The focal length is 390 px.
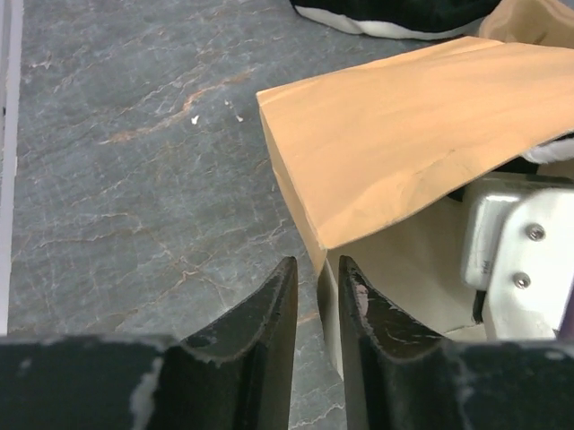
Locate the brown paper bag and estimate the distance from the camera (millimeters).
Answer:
[438,116], 152 millimeters

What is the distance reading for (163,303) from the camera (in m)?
0.38

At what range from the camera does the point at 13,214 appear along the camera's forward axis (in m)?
0.41

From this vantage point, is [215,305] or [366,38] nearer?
[215,305]

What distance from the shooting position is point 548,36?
389 millimetres

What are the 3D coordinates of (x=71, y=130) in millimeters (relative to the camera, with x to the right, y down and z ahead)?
(-225, -89, 427)

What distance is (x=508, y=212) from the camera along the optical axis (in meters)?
0.13

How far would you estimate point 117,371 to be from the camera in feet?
0.11

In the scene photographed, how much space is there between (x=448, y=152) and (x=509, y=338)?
74 millimetres

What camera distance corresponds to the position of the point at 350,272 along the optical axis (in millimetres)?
121

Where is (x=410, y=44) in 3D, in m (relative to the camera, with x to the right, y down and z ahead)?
(0.142, -0.196, 0.433)

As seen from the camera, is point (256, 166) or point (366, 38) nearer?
point (256, 166)

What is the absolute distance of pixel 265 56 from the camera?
43.8 cm

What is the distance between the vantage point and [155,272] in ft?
1.27

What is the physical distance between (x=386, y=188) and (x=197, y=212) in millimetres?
297

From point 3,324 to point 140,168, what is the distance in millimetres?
190

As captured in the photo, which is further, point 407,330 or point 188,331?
point 188,331
